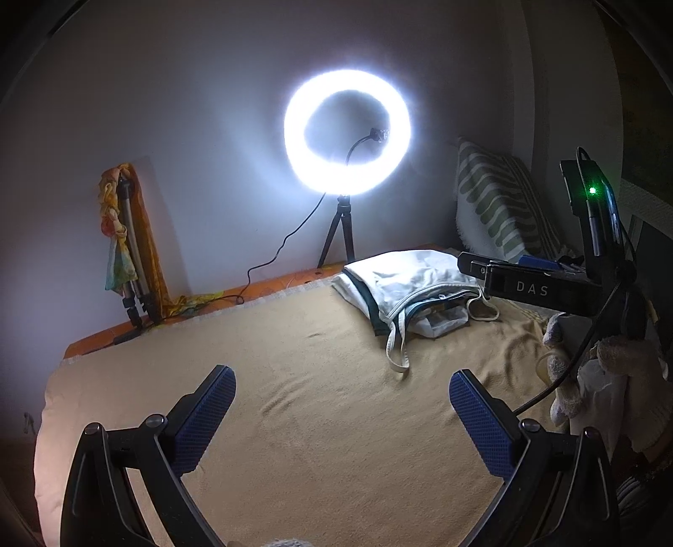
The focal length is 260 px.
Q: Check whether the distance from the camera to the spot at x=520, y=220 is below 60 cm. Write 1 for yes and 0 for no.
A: 0
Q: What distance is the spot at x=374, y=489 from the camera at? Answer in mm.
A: Around 210 mm
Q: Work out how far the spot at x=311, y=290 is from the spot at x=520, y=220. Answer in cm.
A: Around 74.8 cm
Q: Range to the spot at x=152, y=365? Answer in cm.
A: Around 34.4 cm
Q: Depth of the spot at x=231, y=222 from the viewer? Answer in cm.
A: Around 51.1 cm
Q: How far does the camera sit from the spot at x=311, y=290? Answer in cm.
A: Around 56.7 cm
